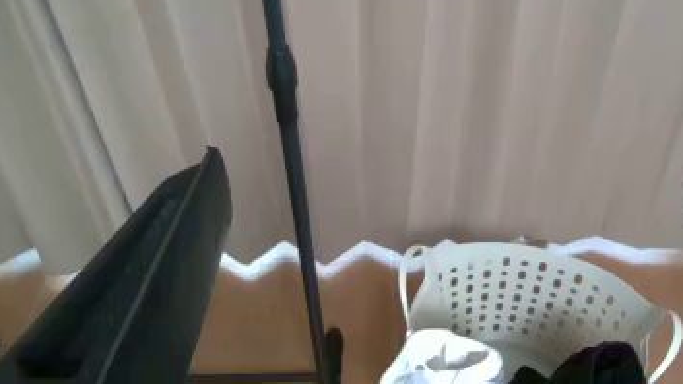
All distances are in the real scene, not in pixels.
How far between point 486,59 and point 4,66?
2.882 feet

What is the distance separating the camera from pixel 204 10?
3.680ft

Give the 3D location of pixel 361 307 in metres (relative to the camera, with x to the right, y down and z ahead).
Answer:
(0.054, 0.271, 1.481)

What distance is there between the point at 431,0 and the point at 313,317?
0.566 metres

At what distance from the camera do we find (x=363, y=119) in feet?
4.307

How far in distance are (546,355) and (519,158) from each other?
42.8cm

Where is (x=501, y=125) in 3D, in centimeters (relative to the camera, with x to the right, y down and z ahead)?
(33.1, -13.8, 126.1)

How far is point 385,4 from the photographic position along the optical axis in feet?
3.632

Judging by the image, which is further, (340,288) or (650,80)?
(340,288)

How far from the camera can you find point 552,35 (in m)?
1.120

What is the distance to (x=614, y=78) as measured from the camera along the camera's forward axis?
1.180 metres

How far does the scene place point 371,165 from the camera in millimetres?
1398

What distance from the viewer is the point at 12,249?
1.550 metres

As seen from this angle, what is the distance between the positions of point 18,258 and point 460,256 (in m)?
1.070

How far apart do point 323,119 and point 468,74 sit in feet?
0.987

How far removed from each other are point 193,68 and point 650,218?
1.096 m

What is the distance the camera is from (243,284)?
61.13 inches

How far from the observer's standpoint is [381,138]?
1.328m

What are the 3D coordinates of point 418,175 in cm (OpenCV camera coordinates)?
(17.1, -3.6, 135.4)

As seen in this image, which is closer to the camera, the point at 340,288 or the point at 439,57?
the point at 439,57
